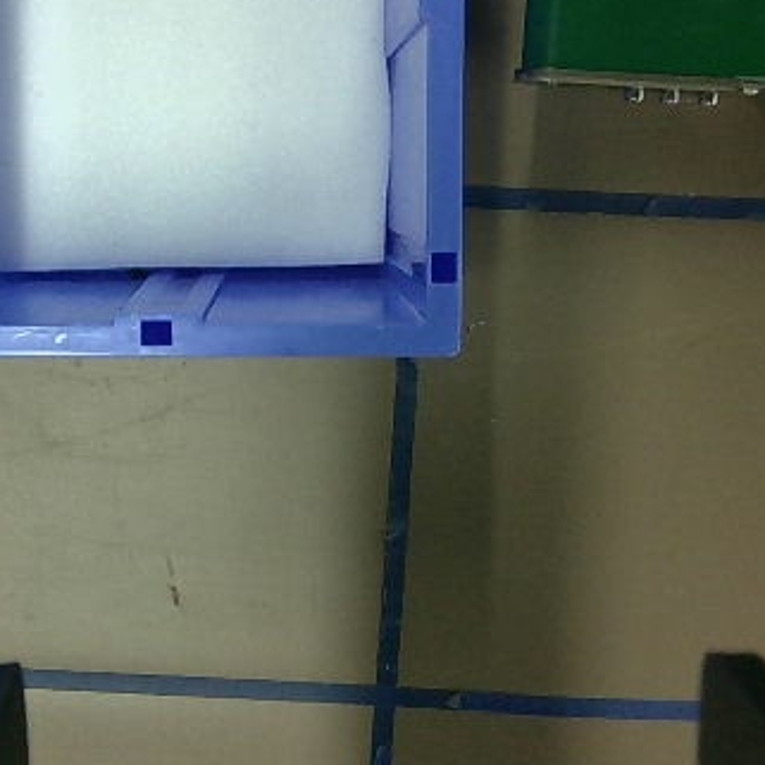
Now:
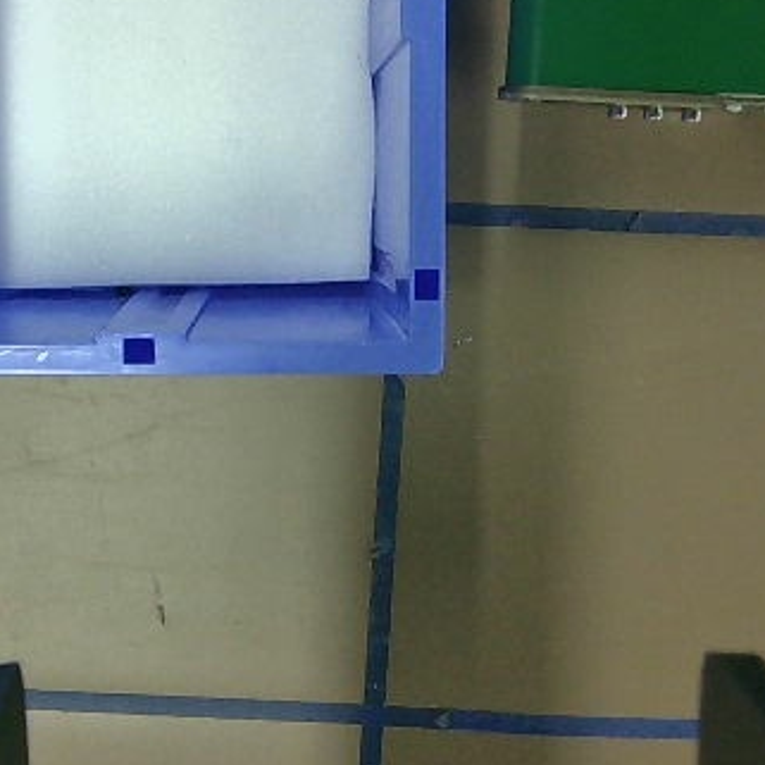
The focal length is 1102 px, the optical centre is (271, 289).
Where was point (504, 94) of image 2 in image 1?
[520, 76]
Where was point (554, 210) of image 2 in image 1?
[568, 194]
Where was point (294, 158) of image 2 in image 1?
[309, 141]
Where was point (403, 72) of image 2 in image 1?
[420, 54]
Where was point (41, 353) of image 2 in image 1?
[59, 335]
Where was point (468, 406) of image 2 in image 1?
[481, 389]
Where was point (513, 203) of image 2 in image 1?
[528, 186]
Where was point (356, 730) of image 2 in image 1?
[368, 711]
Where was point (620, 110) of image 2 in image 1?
[637, 93]
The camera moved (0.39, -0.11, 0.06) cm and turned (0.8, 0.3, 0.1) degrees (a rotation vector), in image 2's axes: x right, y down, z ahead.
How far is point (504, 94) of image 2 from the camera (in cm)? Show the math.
Same point in image 1: (520, 76)
Lens distortion: small
Corrected for the turn = (520, 76) rotated by (-0.8, -0.3, -0.1) degrees = (513, 92)
Parallax in x = 513 - 504 = 9 px, too small to triangulate
Estimated depth ≈ 43.4 cm
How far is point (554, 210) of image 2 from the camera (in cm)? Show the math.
Same point in image 1: (568, 194)
Lens distortion: small
Corrected for the turn = (568, 194) rotated by (-0.8, -0.3, -0.1) degrees = (561, 209)
Parallax in x = 561 - 554 = 7 px, too small to triangulate
Estimated depth ≈ 49.2 cm
